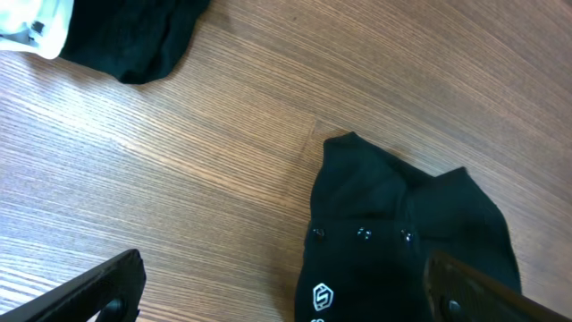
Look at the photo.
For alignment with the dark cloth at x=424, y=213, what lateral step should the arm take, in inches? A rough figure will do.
5 in right, more or less.
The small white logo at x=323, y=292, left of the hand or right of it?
Pretty sure it's right.
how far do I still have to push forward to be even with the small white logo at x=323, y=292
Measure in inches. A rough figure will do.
Still 4 in.
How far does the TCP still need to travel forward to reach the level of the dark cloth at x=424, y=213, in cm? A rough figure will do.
Close to 16 cm.
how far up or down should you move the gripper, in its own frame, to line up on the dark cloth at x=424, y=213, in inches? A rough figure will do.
It's 4 in down in the gripper's frame.
